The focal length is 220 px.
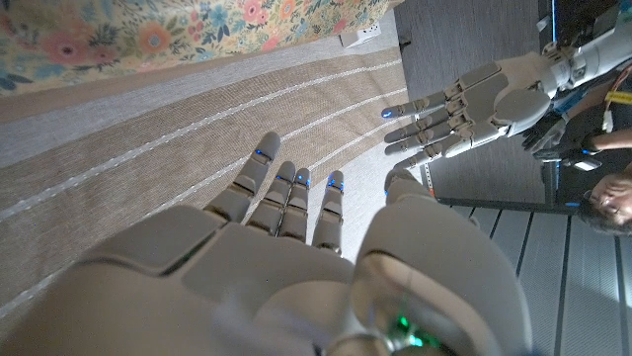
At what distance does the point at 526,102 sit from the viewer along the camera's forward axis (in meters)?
0.27

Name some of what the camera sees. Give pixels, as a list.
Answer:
- floral paper (148,39)
- person (606,198)
